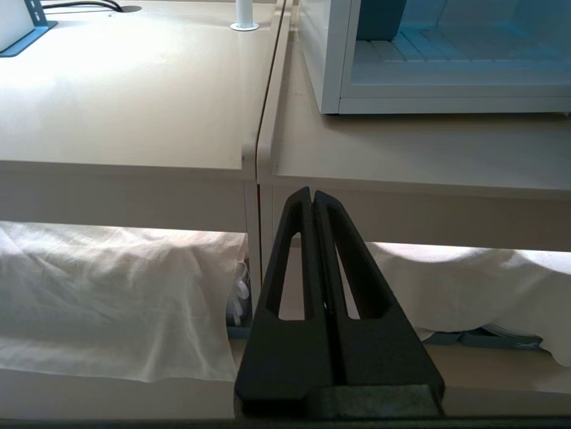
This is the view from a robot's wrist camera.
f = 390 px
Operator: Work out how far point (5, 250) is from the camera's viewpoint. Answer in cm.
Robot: about 75.1 centimetres
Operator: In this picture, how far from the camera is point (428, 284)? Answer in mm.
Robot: about 699 millimetres
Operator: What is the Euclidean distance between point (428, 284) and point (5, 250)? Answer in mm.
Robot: about 807 millimetres
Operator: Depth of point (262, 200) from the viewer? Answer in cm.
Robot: about 44.4 centimetres
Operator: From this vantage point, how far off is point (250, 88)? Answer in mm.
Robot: about 561 millimetres
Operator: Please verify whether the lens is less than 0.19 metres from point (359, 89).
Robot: no
